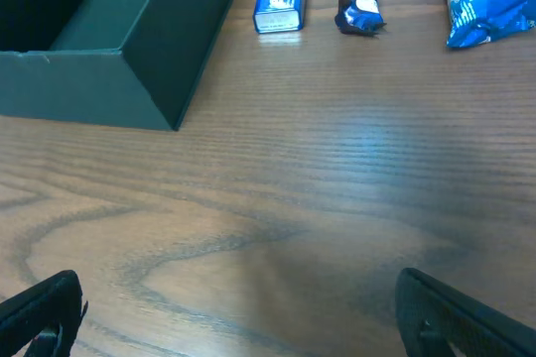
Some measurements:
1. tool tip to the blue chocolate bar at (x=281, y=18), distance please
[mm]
239 mm.
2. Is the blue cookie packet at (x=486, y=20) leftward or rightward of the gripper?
Right.
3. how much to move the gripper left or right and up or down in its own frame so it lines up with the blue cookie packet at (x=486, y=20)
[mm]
Right by 156 mm and up by 78 mm.
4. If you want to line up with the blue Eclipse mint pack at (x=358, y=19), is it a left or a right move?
Right.
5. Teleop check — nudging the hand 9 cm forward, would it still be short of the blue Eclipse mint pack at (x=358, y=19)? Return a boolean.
True
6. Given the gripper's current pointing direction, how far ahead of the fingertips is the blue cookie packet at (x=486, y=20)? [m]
0.149 m.
